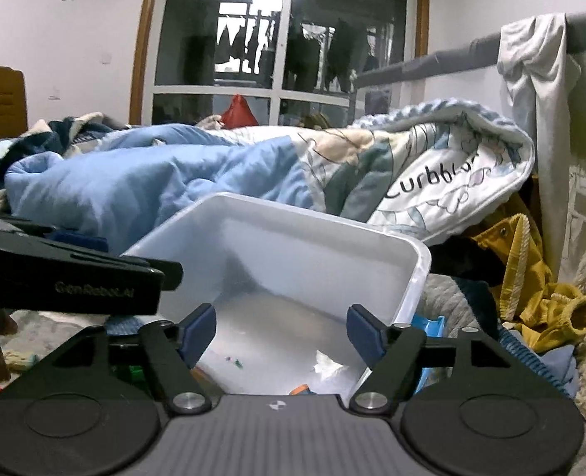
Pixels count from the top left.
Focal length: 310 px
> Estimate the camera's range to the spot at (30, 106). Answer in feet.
roughly 4.9 ft
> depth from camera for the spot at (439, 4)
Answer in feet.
roughly 5.5 ft
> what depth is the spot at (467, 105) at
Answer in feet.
roughly 1.2 ft
